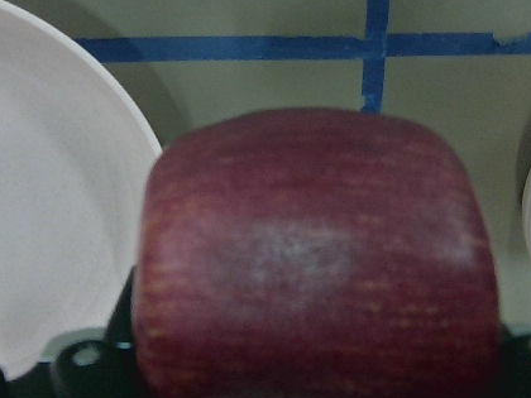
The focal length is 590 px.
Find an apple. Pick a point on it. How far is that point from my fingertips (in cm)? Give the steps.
Where the fingertips would meet: pixel (294, 291), depth ≈ 15.9 cm
Apple: pixel (315, 313), depth ≈ 10.1 cm
Forward = object depth − fingertip depth = 10.1 − 15.9 = -5.8 cm
Right of the fingertips ≈ -0.1 cm
Down from the fingertips ≈ -1.0 cm
Straight-line distance = √(forward² + right² + down²) = √((-5.8)² + (-0.1)² + (-1.0)²) = 5.9 cm
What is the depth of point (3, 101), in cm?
23.3
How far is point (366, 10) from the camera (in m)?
0.248
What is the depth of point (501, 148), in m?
0.276
